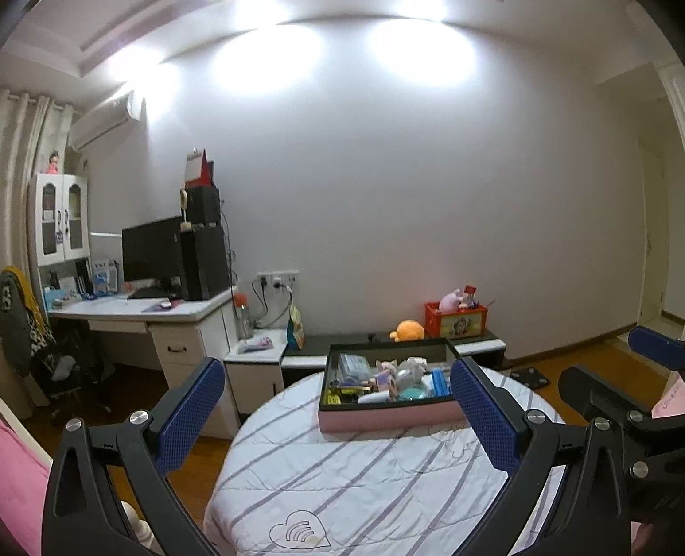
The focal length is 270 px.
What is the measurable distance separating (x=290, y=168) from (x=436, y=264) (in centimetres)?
100.0

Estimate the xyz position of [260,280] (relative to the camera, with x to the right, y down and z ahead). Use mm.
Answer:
(-472, 14, 1531)

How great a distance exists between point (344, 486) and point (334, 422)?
0.121 m

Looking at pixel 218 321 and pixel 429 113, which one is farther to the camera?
pixel 429 113

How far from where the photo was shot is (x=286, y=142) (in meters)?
1.407

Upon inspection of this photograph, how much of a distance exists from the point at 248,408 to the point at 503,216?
186.8cm

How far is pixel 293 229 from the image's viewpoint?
1.494m

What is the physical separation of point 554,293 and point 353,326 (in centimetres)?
150.3

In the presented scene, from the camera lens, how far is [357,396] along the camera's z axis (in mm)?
465

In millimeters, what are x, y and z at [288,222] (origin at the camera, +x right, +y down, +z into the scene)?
(-303, -309, 1487)

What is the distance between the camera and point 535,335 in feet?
5.266

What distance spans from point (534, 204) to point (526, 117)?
25.46 inches

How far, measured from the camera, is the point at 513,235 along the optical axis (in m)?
1.491

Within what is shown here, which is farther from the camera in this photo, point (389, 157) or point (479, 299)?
point (479, 299)

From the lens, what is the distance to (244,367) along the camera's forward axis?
1.221 meters

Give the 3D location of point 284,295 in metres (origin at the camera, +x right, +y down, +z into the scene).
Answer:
(-0.331, 0.103, 1.540)

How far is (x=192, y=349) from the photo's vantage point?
1047mm

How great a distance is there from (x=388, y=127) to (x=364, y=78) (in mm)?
374

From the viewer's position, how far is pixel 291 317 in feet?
4.518

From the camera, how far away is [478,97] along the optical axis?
1335mm

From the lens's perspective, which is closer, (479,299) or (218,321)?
(218,321)
